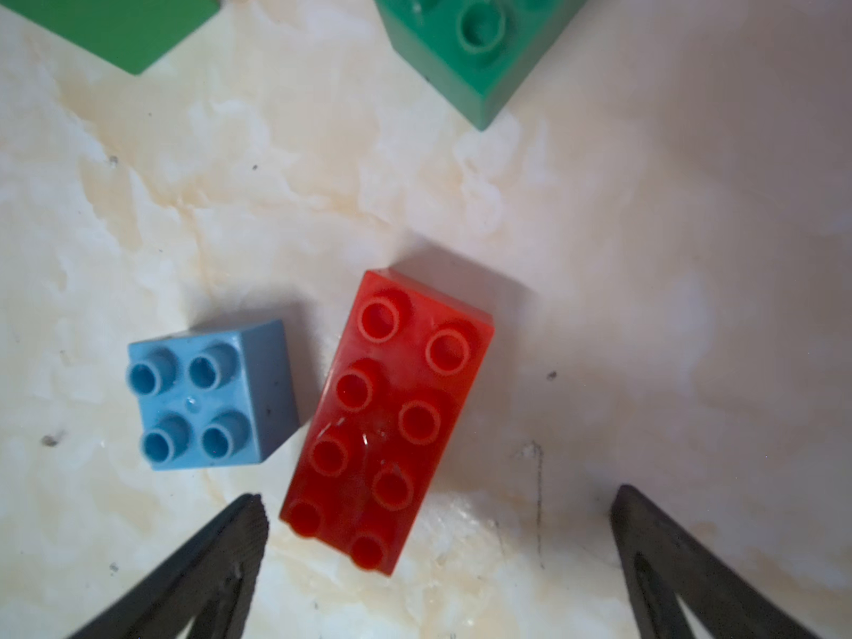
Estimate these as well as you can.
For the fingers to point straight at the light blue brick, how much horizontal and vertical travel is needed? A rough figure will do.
Left by 2 inches, up by 1 inch
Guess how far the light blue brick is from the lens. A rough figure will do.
3 inches
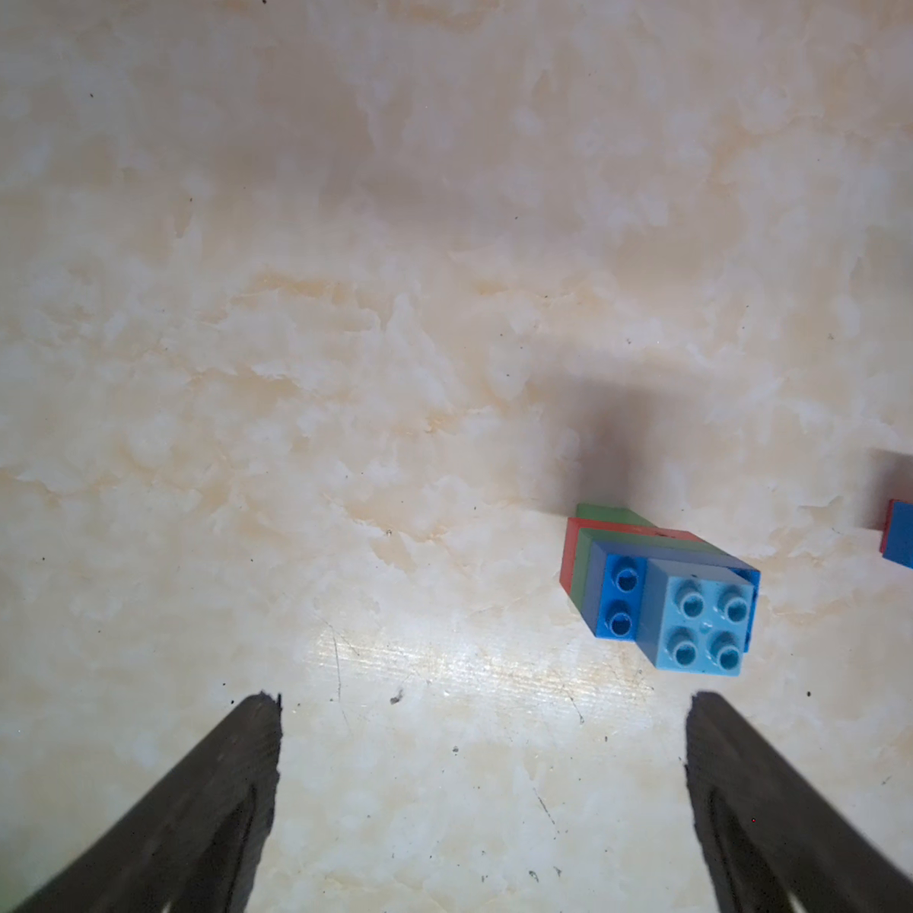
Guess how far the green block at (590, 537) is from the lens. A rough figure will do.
9 inches
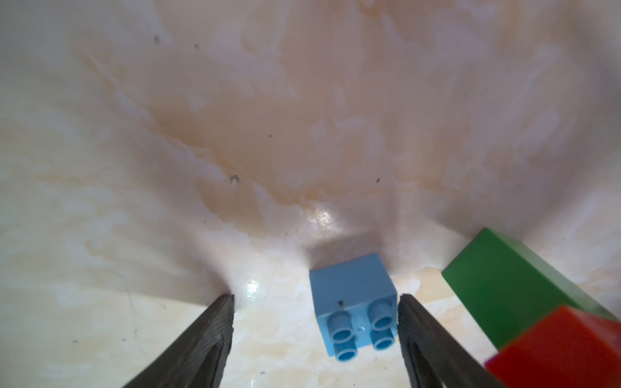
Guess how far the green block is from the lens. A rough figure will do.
3 inches
